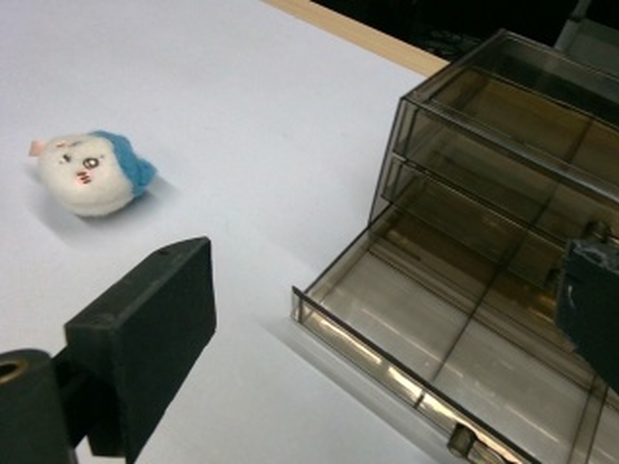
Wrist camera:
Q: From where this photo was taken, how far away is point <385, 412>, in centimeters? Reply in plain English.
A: The distance between the lens and point <385, 412> is 20.0 centimeters.
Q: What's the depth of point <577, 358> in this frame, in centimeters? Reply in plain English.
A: The z-distance from the camera to point <577, 358> is 22.0 centimeters.
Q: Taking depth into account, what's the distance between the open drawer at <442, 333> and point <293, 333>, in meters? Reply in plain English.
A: The distance of the open drawer at <442, 333> from point <293, 333> is about 0.082 meters.
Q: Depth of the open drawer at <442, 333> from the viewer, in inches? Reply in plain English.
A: The range from the camera to the open drawer at <442, 333> is 9.0 inches.
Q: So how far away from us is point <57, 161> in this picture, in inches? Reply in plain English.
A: From the viewpoint of this photo, point <57, 161> is 9.9 inches away.
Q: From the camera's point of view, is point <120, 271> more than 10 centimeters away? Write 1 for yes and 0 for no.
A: 1
